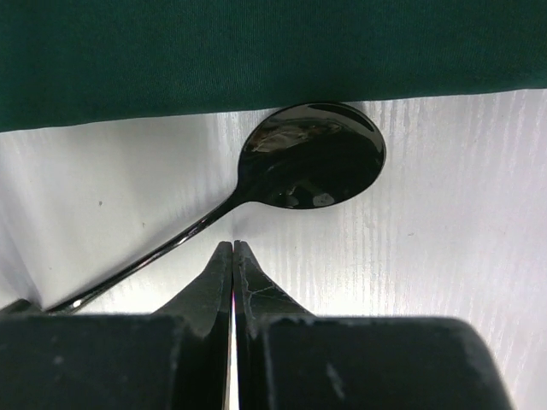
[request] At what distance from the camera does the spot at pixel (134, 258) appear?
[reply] 0.167 metres.
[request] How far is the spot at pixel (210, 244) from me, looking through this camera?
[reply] 0.159 metres.
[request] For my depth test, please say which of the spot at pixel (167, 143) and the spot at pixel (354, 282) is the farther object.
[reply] The spot at pixel (354, 282).
